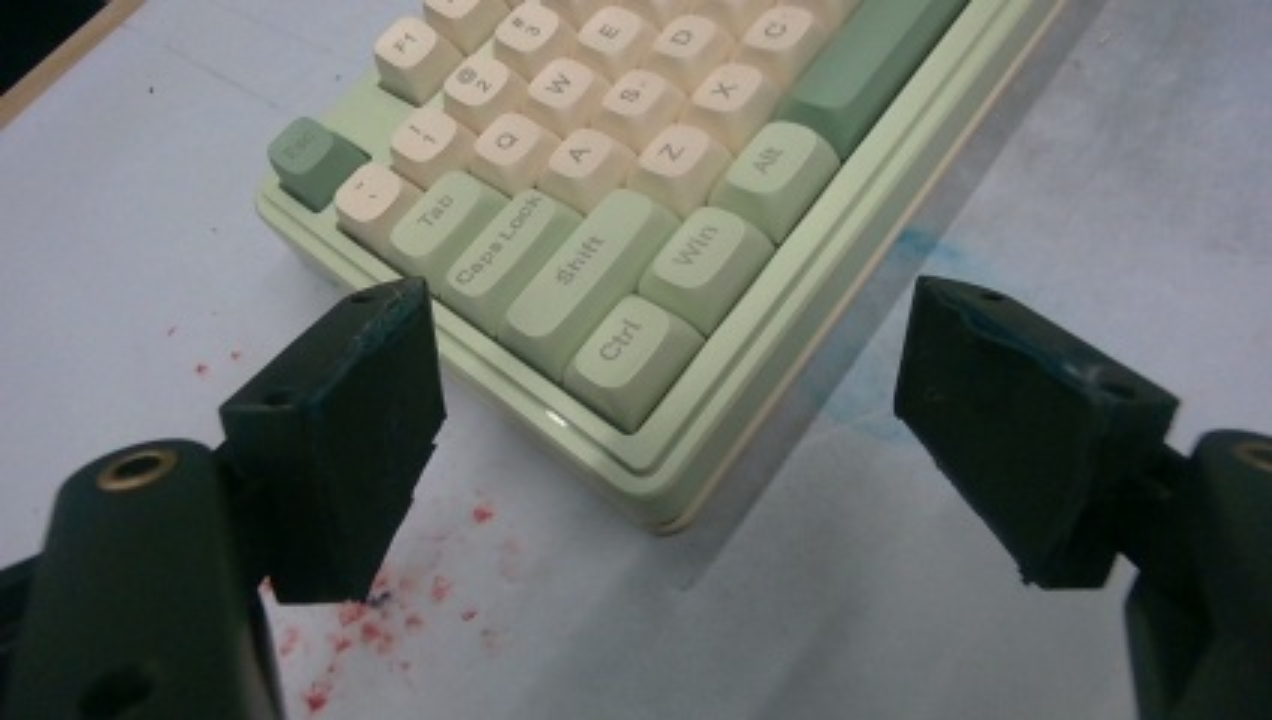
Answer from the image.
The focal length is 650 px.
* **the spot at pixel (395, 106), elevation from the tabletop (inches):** 1
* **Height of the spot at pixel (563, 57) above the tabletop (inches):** 1
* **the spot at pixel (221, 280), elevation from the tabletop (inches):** 0
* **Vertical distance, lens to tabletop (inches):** 5
